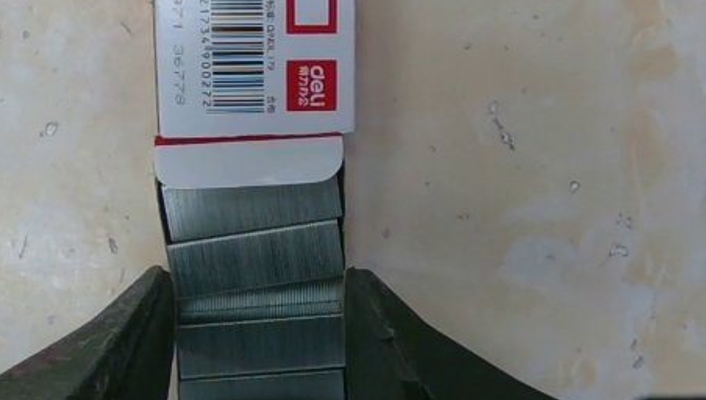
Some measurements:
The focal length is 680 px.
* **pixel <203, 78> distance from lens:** 12.9 cm
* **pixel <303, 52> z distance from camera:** 13.1 cm
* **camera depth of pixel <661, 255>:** 16.3 cm
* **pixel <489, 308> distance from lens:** 16.0 cm
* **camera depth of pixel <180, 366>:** 14.2 cm
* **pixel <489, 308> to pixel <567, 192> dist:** 3.1 cm
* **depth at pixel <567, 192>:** 15.7 cm
